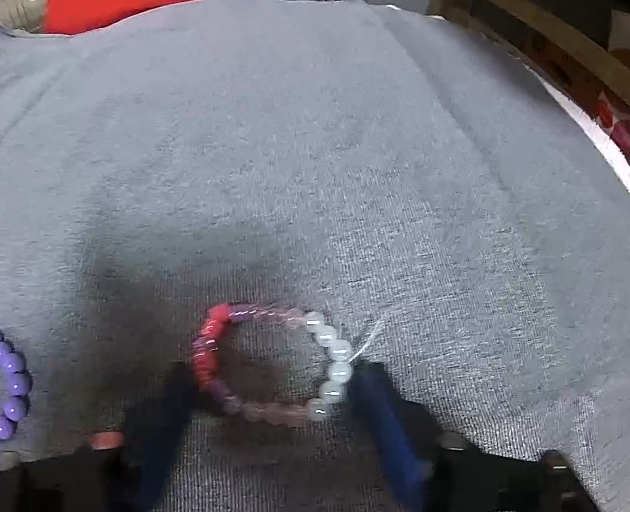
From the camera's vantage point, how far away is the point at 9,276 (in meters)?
0.130

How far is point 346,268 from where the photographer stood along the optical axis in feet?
0.485

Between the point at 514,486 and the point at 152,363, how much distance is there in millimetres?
119

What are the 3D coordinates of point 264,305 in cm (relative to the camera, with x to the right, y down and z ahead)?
(-1.9, 1.9, 13.6)

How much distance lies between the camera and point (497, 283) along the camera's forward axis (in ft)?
0.481

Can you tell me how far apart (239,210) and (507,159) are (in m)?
0.161

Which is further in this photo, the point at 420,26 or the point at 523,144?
the point at 420,26

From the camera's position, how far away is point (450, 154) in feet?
0.634

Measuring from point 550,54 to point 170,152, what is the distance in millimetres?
874

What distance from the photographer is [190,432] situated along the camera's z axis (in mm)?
107

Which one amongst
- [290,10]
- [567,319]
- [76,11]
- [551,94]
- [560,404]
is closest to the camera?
[560,404]

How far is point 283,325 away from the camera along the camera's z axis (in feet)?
0.436

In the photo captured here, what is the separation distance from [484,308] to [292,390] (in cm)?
8.4

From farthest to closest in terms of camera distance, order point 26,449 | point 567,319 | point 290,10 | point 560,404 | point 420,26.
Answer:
point 290,10 > point 420,26 > point 567,319 > point 560,404 > point 26,449

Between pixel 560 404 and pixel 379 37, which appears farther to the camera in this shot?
pixel 379 37

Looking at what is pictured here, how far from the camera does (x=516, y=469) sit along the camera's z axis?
0.067m

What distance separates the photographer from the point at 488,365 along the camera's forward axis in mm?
126

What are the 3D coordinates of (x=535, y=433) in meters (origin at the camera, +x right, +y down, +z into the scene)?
(0.086, 0.065, 0.109)

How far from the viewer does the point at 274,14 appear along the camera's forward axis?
13.59 inches

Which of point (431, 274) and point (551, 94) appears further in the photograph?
point (551, 94)

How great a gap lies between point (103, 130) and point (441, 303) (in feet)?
0.714

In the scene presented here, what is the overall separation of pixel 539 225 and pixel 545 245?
0.013 m

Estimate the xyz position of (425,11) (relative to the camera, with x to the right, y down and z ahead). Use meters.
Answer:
(0.296, -0.620, 0.759)
